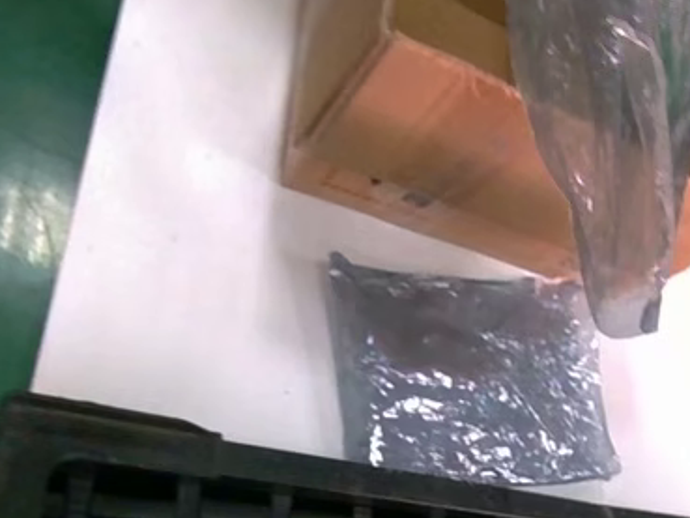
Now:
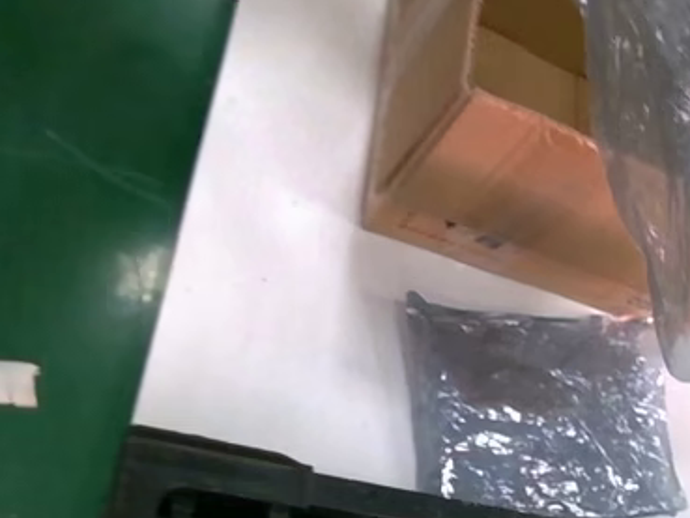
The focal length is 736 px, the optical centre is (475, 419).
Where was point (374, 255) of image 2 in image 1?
[295, 213]
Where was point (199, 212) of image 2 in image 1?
[100, 164]
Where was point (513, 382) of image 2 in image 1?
[443, 346]
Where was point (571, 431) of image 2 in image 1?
[503, 395]
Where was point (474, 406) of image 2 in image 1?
[402, 371]
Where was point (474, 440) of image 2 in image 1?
[402, 406]
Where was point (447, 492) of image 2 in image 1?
[376, 461]
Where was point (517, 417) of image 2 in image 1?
[447, 383]
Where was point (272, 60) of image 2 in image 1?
[179, 1]
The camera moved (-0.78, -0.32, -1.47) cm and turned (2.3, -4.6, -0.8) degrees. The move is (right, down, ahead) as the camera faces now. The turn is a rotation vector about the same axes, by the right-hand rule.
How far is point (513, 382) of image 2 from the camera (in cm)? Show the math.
Match in image 1: (443, 346)
Lens distortion: small
Corrected for the turn = (443, 346) rotated by (-2.3, 4.6, 0.8) degrees = (503, 376)
Shift in x = 503 - 513 = -10 px
Pixels from centre = 503 - 475 = 28 px
Depth = (focal length * move right - pixels from centre * move ahead) / shift = (736 * (-0.78) - 28 * (-1.47)) / (-10) = (-574.08 - (-41.16)) / (-10) = -532.92 / (-10) = 53.3 cm
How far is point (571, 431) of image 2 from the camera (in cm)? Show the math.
Match in image 1: (503, 395)
Lens distortion: small
Corrected for the turn = (503, 395) rotated by (-2.3, 4.6, 0.8) degrees = (563, 425)
Shift in x = 563 - 571 = -8 px, too small to triangulate
Estimated depth ~ 55.3 cm
